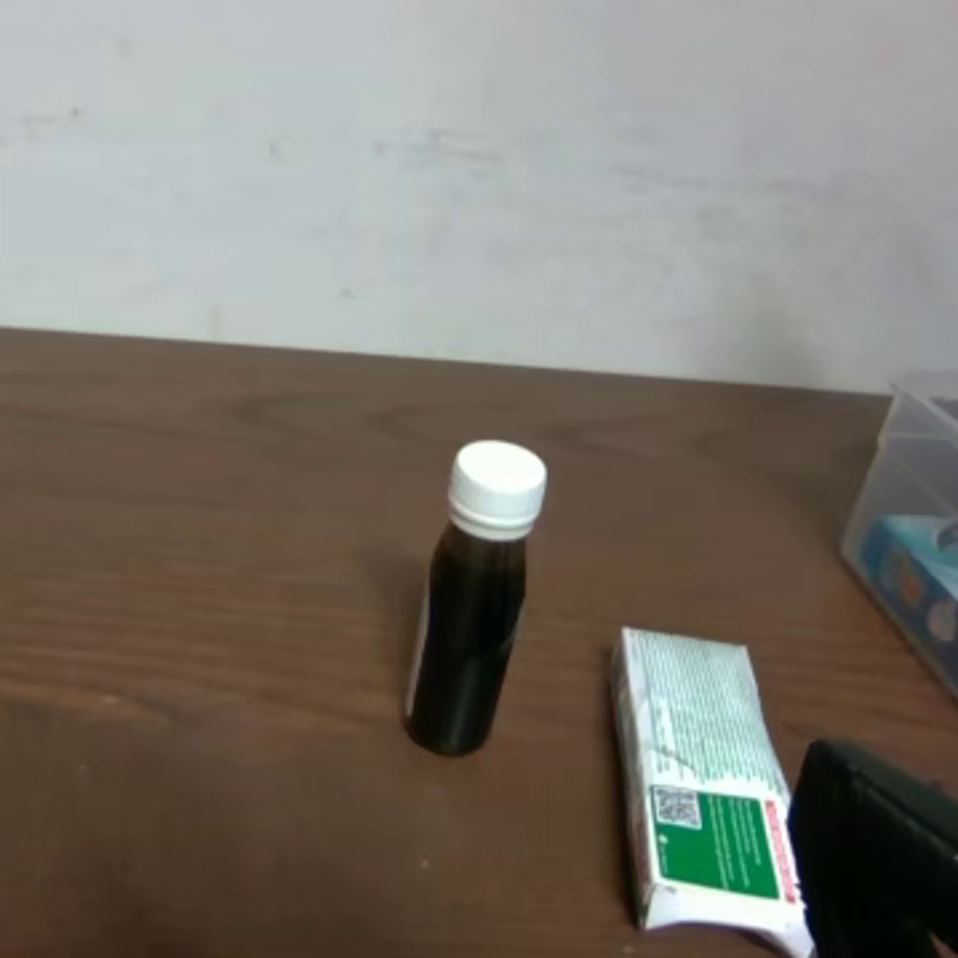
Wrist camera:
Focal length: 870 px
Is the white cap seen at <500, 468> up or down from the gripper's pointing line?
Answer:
down
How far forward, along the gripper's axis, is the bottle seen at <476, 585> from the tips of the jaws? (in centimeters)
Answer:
around 16.7 cm
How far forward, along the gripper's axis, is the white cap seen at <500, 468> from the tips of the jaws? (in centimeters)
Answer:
around 17.5 cm
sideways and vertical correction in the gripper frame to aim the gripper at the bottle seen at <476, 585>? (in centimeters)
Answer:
3.7 cm to the right, 8.1 cm down
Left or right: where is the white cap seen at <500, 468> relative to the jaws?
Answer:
right
